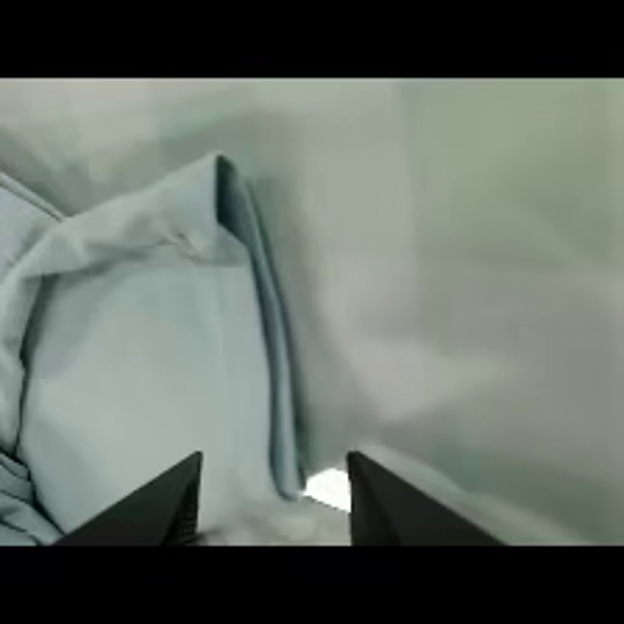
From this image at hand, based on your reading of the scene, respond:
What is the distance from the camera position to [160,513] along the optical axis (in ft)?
0.482

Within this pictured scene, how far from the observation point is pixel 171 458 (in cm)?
22.5
